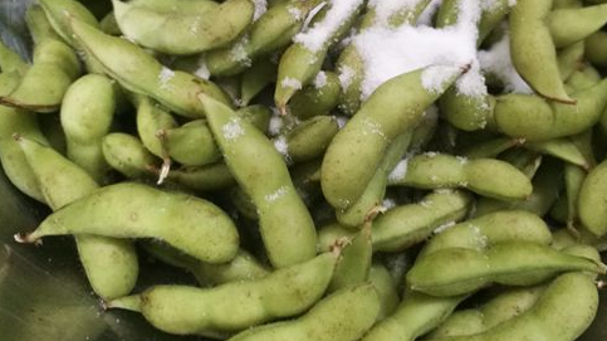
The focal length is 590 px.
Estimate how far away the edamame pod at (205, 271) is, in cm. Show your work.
Opposite edges: (154, 258), (269, 269)
Actual size ≈ 3.5 cm
Size in pixels = sqrt((269 - 154)^2 + (269 - 258)^2) = 116 px
Distance from the camera = focal length * actual size / size in pixels = 590 * 3.5 / 116 = 17.8 cm
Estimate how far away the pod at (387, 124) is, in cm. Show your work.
Opposite edges: (452, 64), (331, 205)
Actual size ≈ 5.7 cm
Size in pixels = sqrt((452 - 331)^2 + (205 - 64)^2) = 186 px
Distance from the camera = focal length * actual size / size in pixels = 590 * 5.7 / 186 = 18.1 cm
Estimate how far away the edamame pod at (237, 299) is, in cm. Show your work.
Opposite edges: (109, 306), (336, 261)
Actual size ≈ 6.3 cm
Size in pixels = sqrt((336 - 109)^2 + (306 - 261)^2) = 231 px
Distance from the camera = focal length * actual size / size in pixels = 590 * 6.3 / 231 = 16.1 cm
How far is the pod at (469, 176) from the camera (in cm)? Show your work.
Opposite edges: (395, 168), (532, 186)
Actual size ≈ 4.7 cm
Size in pixels = sqrt((532 - 395)^2 + (186 - 168)^2) = 138 px
Distance from the camera = focal length * actual size / size in pixels = 590 * 4.7 / 138 = 20.1 cm
